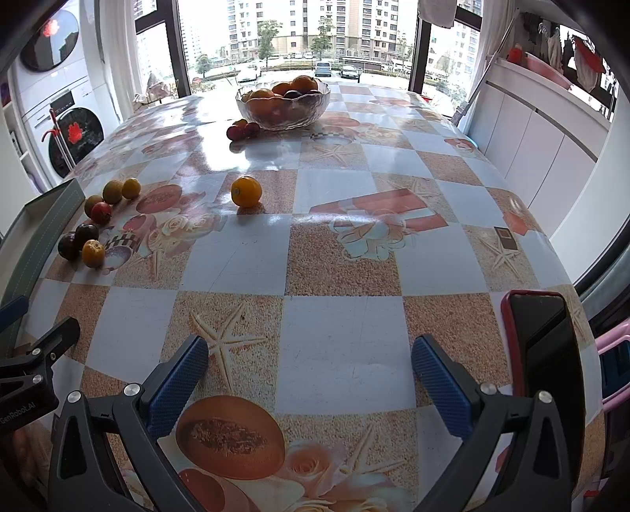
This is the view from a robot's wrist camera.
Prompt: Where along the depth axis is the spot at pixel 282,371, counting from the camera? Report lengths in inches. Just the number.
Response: 4.2

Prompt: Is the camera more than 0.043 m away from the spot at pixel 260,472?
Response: Yes.

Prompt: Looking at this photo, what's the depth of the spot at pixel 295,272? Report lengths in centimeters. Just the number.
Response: 14.0

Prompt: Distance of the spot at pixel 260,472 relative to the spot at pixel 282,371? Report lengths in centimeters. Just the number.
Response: 5.1

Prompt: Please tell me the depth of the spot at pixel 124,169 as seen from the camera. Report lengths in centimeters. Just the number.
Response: 24.2

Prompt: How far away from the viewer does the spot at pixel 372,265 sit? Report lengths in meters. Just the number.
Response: 0.142

